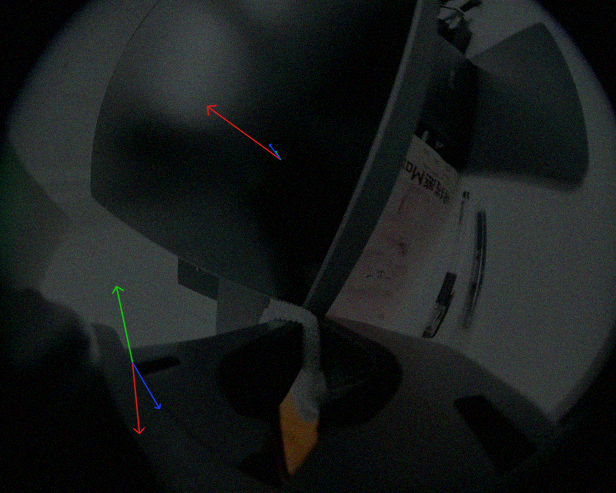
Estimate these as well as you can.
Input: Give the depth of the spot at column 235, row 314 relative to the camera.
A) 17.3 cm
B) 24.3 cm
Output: B
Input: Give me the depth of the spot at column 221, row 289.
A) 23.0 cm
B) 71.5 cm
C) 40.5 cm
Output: A
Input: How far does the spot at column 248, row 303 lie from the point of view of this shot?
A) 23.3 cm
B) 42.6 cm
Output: A
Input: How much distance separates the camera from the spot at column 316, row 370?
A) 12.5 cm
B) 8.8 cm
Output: B
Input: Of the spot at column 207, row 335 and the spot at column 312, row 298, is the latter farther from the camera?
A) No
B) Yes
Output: A
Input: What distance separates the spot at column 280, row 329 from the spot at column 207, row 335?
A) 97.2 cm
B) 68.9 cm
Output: B
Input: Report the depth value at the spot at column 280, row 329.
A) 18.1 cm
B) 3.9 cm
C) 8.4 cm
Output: C
